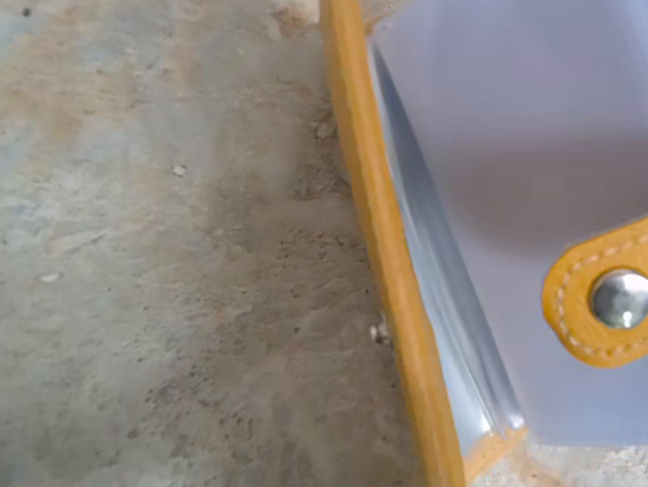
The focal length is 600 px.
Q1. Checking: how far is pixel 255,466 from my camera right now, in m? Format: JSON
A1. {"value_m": 0.126}

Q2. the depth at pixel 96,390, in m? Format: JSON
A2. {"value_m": 0.117}

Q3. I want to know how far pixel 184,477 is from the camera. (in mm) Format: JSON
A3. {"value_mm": 121}

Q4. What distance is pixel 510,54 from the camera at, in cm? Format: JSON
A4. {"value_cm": 10.1}

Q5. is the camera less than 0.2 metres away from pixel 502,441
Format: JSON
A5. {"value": true}

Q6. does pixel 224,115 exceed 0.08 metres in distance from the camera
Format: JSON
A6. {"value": true}

